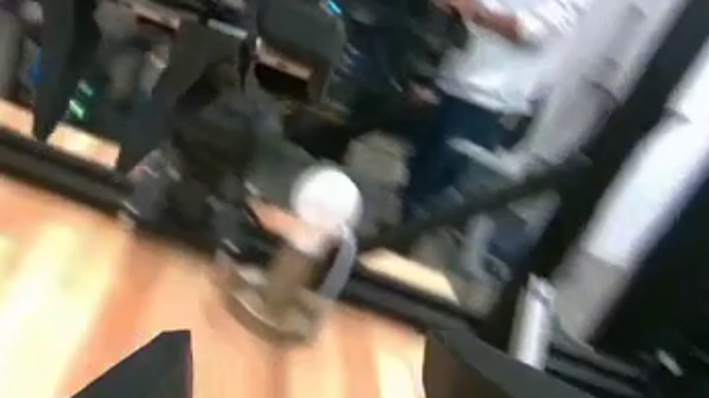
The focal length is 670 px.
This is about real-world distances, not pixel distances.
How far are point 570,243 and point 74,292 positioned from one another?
48.3 cm

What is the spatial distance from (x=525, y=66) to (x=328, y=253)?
5.711 feet

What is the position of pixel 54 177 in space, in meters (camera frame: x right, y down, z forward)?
(-0.306, -0.023, 0.644)

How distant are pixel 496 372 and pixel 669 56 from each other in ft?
2.069

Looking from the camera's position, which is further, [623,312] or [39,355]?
[623,312]

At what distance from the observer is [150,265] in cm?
60.6

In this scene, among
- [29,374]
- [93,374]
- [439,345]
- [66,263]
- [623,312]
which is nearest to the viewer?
[439,345]

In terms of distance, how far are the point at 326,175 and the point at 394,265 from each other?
0.286m

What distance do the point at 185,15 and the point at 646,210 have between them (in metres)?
3.448

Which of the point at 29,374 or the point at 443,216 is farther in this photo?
the point at 443,216

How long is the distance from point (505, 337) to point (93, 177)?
47.5cm

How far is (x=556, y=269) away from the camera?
28.21 inches

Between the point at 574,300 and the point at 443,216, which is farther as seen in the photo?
the point at 574,300

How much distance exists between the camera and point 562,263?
0.715 metres

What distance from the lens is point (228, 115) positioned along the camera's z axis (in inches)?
24.64

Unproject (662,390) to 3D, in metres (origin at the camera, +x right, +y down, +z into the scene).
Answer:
(0.355, 0.225, 0.817)

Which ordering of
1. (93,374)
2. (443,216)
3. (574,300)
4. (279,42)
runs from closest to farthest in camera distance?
(279,42)
(93,374)
(443,216)
(574,300)

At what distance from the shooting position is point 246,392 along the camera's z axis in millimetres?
505

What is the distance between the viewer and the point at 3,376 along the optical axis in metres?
0.402

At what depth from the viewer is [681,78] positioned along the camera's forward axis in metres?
0.649

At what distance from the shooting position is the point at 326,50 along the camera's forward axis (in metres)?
0.300

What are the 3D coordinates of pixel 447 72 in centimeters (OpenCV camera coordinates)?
(29.4, -41.0, 228.6)

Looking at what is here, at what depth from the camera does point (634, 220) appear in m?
3.446
